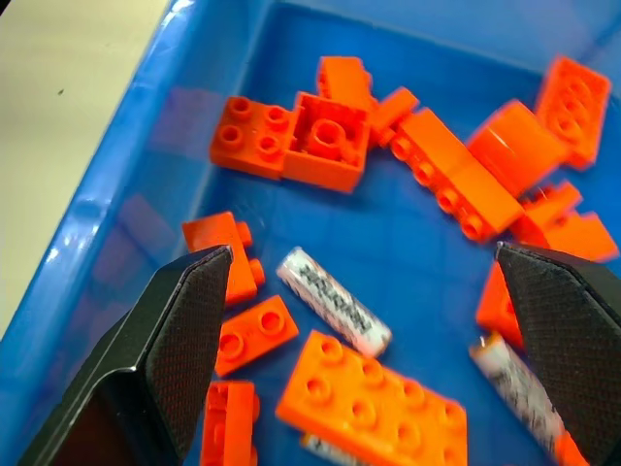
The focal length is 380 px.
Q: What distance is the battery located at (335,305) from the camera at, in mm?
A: 137 millimeters
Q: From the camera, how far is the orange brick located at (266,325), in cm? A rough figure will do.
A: 13 centimeters
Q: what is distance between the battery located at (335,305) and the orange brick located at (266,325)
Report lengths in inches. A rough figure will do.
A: 1 inch
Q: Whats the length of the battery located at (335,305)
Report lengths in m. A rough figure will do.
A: 0.05 meters
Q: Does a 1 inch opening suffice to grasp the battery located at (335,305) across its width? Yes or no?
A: yes
